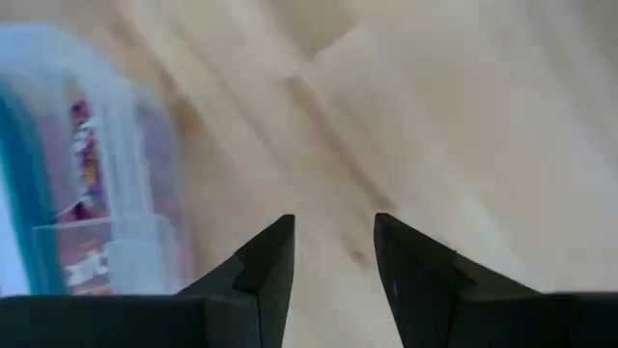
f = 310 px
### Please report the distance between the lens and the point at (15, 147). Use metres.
The depth is 0.167 metres.

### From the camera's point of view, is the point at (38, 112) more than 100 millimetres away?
yes

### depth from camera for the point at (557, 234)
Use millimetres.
About 145 millimetres.

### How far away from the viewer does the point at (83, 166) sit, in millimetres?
About 166 millimetres.

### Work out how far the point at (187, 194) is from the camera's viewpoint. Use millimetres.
The camera is 164 millimetres from the point at (187, 194).

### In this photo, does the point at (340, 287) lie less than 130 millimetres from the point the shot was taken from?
no

